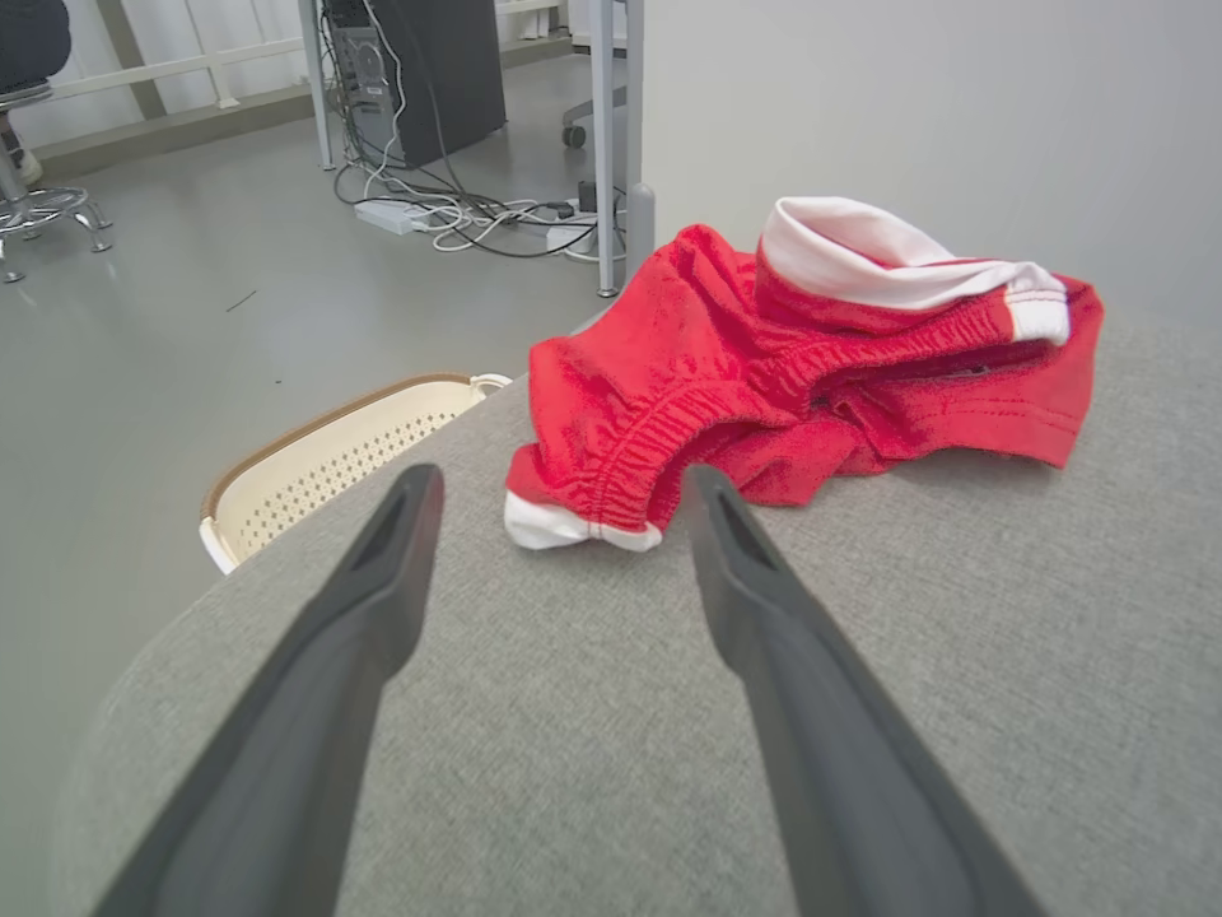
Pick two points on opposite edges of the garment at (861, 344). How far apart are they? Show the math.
Actual span ~ 20.9 cm
Edges: (530, 412), (1097, 296)
Span in pixels = sqrt((1097 - 530)**2 + (412 - 296)**2) = 579 px
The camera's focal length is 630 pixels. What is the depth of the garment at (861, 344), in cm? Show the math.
Distance from the camera = focal length * actual span / span in pixels = 630 * 20.9 / 579 = 22.7 cm
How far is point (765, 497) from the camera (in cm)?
21.9
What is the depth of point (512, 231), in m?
1.441
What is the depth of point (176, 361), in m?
1.143
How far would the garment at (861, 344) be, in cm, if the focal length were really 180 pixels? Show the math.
Distance from the camera = focal length * actual span / span in pixels = 180 * 20.9 / 579 = 6.5 cm
